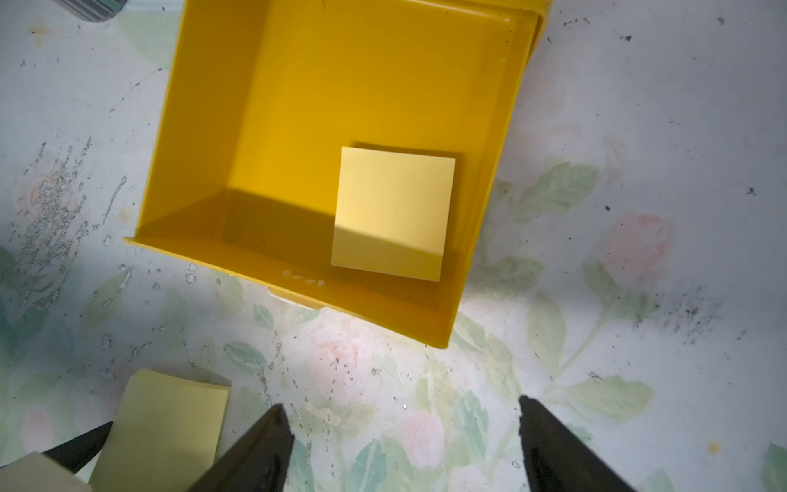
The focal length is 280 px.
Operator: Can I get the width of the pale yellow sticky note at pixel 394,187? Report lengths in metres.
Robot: About 0.077 metres
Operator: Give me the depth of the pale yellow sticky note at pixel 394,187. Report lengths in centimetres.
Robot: About 18.8 centimetres
